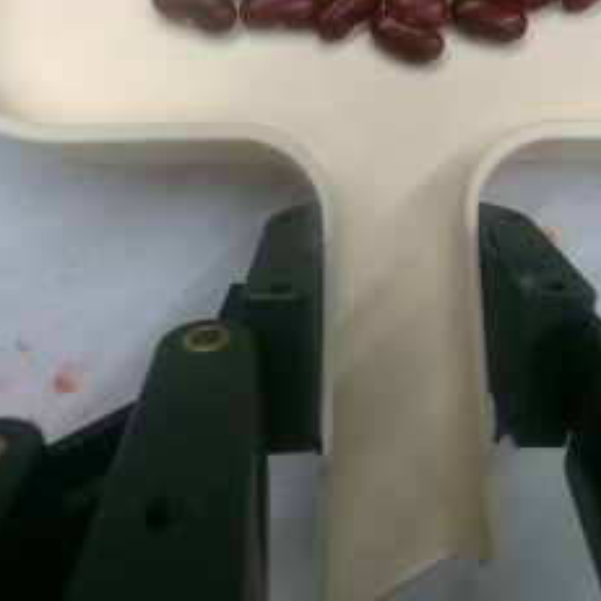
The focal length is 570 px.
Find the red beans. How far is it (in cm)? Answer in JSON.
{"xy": [391, 16], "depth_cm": 10.3}
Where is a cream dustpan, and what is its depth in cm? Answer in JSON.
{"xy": [386, 146], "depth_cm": 10.4}
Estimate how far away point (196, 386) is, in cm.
6.4
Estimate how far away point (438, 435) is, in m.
0.096
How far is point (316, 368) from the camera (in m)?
0.078
